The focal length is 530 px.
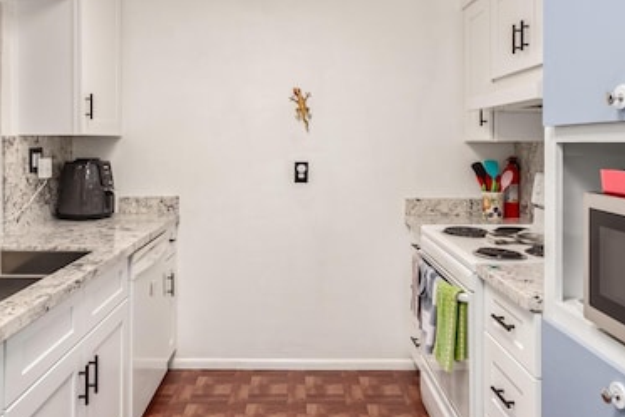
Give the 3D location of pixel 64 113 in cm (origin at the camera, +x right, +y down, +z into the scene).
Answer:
(-118, -46, 243)

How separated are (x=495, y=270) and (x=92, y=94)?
6.62ft

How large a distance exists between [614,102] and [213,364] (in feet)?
8.62

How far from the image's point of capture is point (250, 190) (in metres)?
3.07

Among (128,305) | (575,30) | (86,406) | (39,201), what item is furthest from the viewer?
(39,201)

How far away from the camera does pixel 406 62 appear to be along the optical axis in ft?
9.82

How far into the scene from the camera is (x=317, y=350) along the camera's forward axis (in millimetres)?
3162

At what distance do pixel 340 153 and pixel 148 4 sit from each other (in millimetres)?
1411

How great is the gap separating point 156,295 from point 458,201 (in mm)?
1726

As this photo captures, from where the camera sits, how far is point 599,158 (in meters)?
1.39

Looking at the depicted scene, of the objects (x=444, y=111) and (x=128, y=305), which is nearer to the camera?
(x=128, y=305)

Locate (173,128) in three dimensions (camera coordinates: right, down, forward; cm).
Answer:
(-81, -47, 301)

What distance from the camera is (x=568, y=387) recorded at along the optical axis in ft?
4.28

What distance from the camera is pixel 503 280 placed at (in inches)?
65.8

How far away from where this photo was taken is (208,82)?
298cm

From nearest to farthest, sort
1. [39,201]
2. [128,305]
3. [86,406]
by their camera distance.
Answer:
[86,406] → [128,305] → [39,201]

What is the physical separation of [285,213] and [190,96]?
88 centimetres

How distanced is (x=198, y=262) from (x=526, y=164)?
1.93m

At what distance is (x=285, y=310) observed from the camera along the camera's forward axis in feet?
10.3

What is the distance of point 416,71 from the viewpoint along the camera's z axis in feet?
9.84

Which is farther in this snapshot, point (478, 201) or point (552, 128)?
point (478, 201)

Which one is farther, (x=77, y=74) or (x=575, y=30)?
(x=77, y=74)

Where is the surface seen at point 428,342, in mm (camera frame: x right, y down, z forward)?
(484, 558, 2336)
